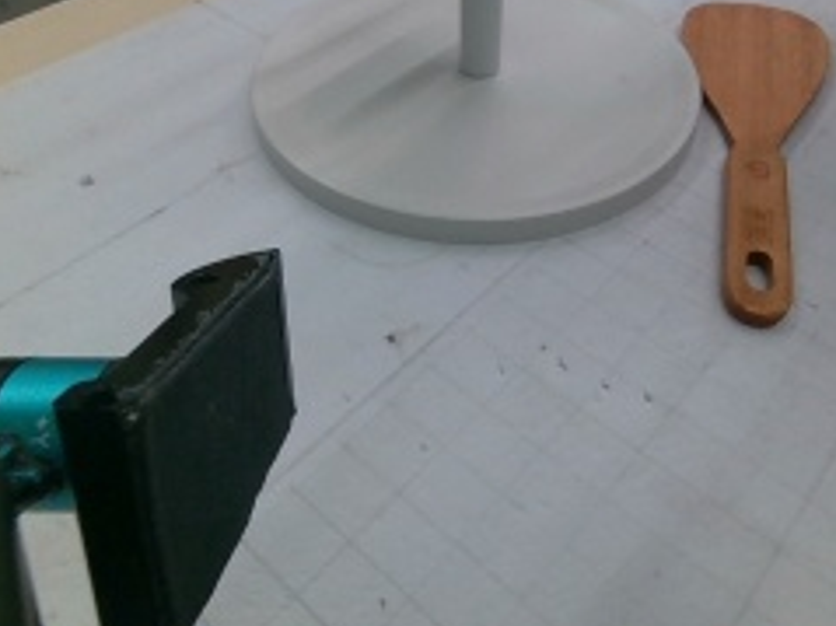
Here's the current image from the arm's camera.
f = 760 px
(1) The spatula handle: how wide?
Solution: 24 mm wide.
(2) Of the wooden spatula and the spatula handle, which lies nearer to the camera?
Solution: the spatula handle
